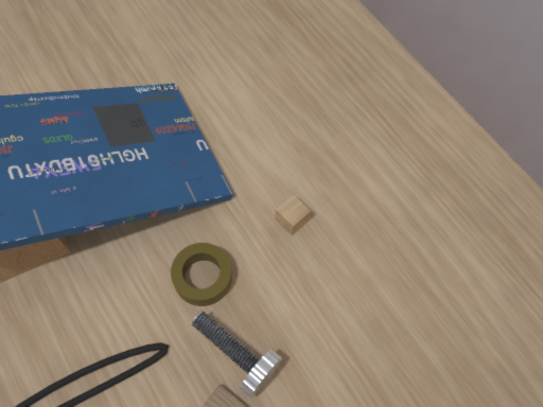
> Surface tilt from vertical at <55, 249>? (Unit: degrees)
approximately 0°
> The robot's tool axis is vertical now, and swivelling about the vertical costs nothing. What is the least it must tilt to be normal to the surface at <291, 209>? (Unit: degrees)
approximately 0°
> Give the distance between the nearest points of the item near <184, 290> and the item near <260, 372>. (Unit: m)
approximately 0.01m
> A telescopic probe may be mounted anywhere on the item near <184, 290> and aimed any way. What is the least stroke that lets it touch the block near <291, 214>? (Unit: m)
approximately 0.06m
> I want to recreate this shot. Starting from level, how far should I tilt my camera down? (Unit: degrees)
approximately 64°
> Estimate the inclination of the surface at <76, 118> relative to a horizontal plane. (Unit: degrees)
approximately 24°
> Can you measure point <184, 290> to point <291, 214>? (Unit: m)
approximately 0.11m
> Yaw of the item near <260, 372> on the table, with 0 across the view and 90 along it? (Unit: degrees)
approximately 40°
